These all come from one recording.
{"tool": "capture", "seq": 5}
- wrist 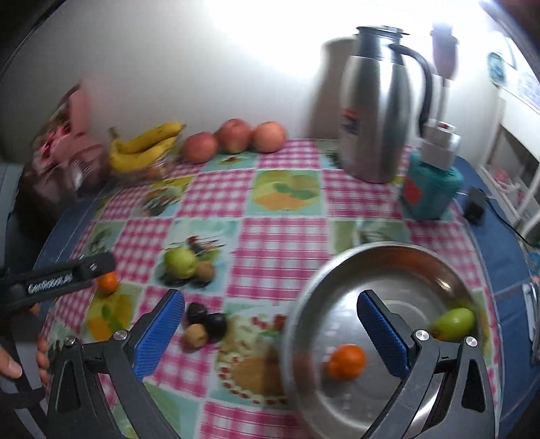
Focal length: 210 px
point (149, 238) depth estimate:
31 cm
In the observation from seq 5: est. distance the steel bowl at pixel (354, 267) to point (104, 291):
37 cm
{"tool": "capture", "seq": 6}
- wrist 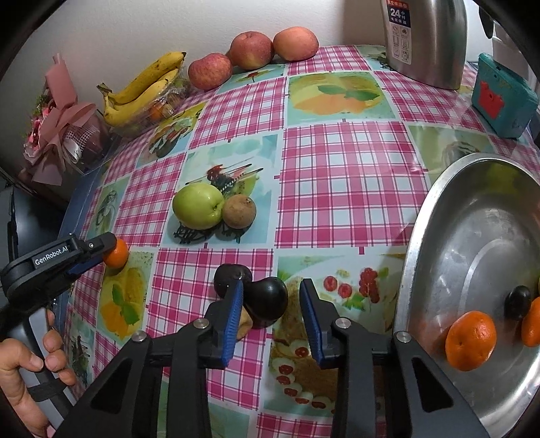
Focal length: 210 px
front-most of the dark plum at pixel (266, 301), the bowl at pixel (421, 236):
The bowl
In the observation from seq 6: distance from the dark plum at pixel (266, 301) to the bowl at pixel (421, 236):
10 cm
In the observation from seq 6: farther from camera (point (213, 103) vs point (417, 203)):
Point (213, 103)
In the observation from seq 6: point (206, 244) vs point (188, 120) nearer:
Point (206, 244)
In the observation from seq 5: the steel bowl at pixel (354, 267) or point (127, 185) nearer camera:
The steel bowl at pixel (354, 267)
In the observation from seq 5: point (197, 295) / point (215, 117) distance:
40 cm
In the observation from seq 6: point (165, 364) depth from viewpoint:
6 cm
